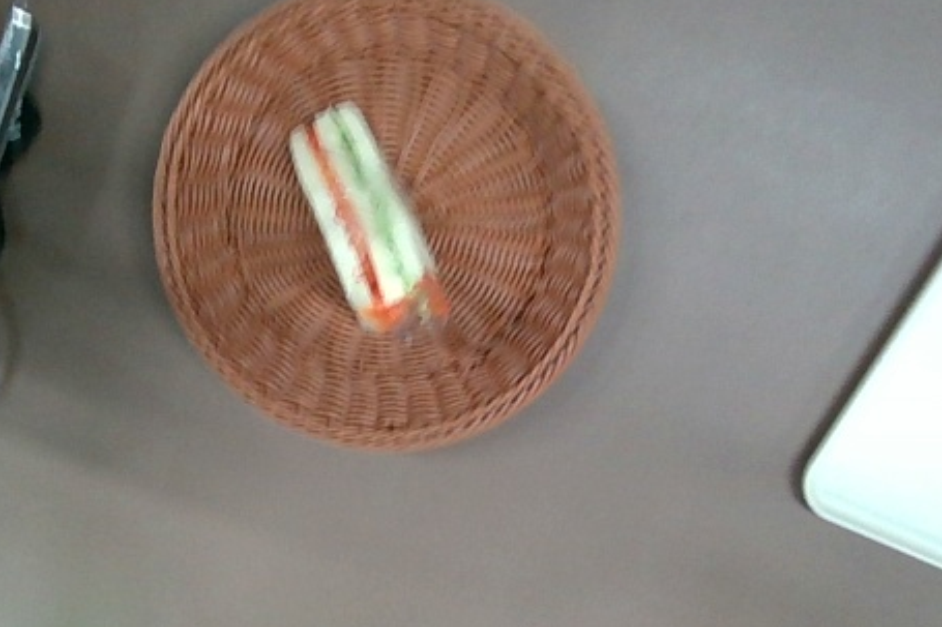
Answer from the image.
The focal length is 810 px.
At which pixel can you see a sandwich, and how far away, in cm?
(369, 228), 45.8 cm
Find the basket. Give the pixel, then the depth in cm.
(243, 303), 56.2 cm
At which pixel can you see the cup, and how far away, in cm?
I can't tell, because I don't see any cup.
